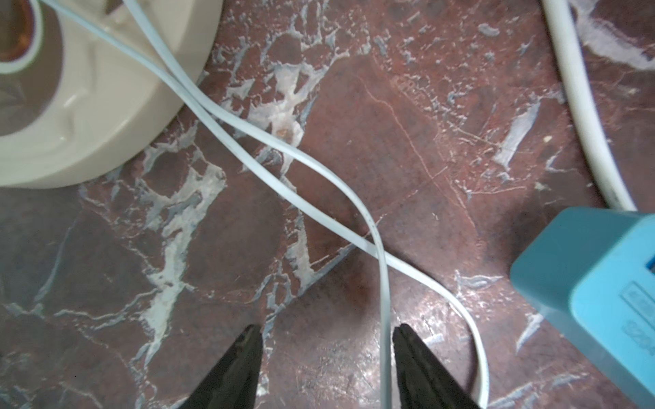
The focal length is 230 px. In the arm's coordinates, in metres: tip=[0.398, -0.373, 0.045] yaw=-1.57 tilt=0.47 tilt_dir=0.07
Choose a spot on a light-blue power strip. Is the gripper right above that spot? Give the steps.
Light-blue power strip: at (583, 273)
Going straight down, the gripper lands at: (329, 305)
Error right in the picture ≈ 0.096 m
Error up in the picture ≈ 0.025 m
Picture right, in the arm's axes = (cos(yaw), sin(yaw)) = (cos(-1.57), sin(-1.57)) = (0.001, -1.000)
Picture up, in the arm's axes = (-sin(yaw), cos(yaw)) = (1.000, 0.001)
Move = error right · picture right + error up · picture up = 0.096 · (0.001, -1.000) + 0.025 · (1.000, 0.001) = (0.025, -0.096) m
Goal = tip + move = (0.398, -0.373) + (0.025, -0.096) = (0.423, -0.469) m
Distance to move = √(0.025² + (-0.096)²) = 0.099 m
Lined up (within 0.02 m)? 0.099 ≥ 0.02, so no
